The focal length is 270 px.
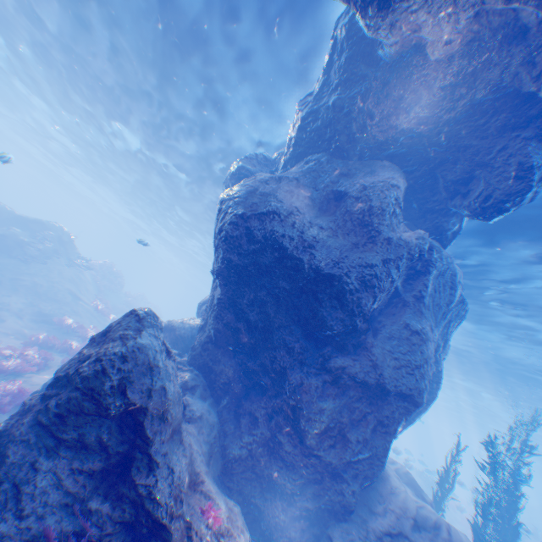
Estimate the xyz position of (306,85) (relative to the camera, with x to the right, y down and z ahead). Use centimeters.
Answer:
(128, -663, 966)

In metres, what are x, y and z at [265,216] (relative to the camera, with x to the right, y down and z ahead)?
(-0.14, -1.40, 6.94)

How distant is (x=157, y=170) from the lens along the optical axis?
914 inches

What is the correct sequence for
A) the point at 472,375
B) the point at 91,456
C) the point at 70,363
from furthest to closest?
the point at 472,375 → the point at 70,363 → the point at 91,456

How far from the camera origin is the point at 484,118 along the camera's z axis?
6141 millimetres

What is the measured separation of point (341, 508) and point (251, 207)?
25.0ft

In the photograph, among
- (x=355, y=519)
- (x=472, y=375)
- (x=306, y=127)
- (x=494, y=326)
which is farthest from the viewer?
(x=472, y=375)

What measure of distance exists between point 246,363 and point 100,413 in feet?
12.2

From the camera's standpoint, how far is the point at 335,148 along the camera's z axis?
7816 mm

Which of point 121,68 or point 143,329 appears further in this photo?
point 121,68

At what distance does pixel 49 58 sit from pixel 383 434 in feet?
86.0

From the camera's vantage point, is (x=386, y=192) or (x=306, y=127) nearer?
(x=386, y=192)

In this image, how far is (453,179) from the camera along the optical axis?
24.0 ft

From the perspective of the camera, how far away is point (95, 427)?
441 centimetres

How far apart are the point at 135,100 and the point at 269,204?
48.0ft

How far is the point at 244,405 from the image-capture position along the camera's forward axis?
7.52m

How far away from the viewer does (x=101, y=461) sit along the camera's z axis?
14.5ft

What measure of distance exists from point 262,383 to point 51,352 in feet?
36.1

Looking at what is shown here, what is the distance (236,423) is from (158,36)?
1487 centimetres

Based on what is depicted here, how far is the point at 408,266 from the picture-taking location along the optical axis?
710 centimetres

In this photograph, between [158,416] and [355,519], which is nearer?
[158,416]

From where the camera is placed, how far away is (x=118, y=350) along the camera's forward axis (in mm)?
4633

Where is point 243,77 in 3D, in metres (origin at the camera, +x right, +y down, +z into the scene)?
(-1.09, -7.70, 10.78)
